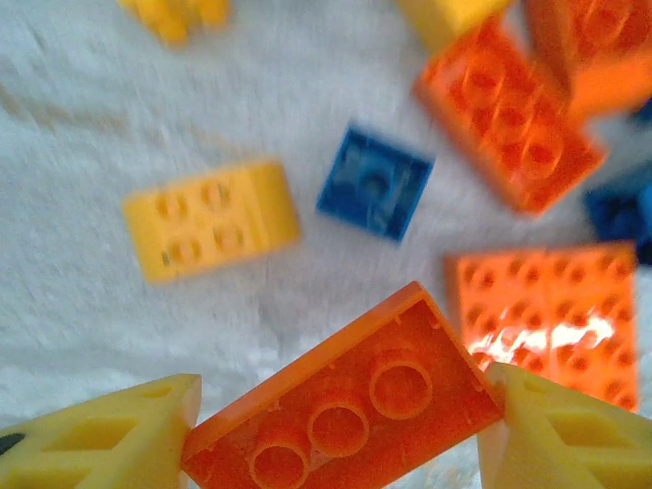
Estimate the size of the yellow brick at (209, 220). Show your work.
Actual span ≈ 5.9 cm
Opposite edges: (134, 242), (290, 197)
Span in the image = √((290 - 134)² + (242 - 197)²) = 162 px
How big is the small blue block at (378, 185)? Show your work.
Actual span ≈ 3.1 cm
Opposite edges: (333, 167), (417, 201)
Span in the image = √((417 - 333)² + (201 - 167)²) = 91 px
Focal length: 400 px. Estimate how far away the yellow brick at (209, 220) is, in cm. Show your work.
Distance from the camera = focal length · actual span / span in the image = 400 · 5.9 / 162 = 14.6 cm
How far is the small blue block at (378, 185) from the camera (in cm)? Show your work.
Distance from the camera = focal length · actual span / span in the image = 400 · 3.1 / 91 = 13.6 cm
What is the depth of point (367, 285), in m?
0.16
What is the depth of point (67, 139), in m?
0.15
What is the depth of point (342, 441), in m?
0.08
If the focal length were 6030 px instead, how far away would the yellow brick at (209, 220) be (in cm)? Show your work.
Distance from the camera = focal length · actual span / span in the image = 6030 · 5.9 / 162 = 219.6 cm
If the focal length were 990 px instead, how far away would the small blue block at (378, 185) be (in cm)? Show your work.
Distance from the camera = focal length · actual span / span in the image = 990 · 3.1 / 91 = 33.7 cm
